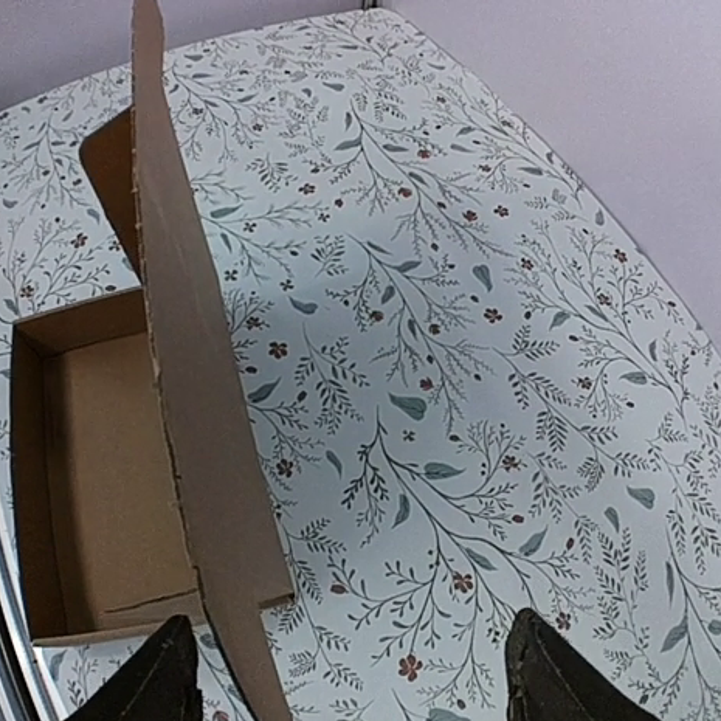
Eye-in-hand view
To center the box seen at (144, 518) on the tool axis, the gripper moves 15.4 cm left and 17.4 cm down.
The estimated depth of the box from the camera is 37.6 cm.
